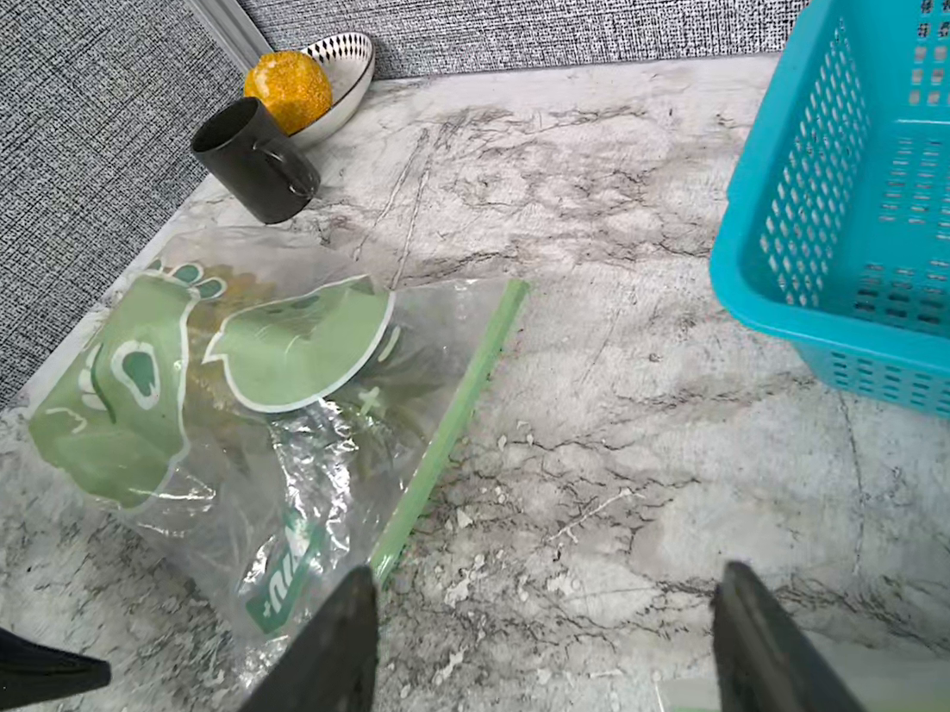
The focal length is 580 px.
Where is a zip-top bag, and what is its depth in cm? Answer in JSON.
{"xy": [277, 351], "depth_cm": 33.3}
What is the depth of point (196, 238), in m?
0.662
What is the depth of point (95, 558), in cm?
43.9
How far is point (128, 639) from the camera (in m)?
0.385
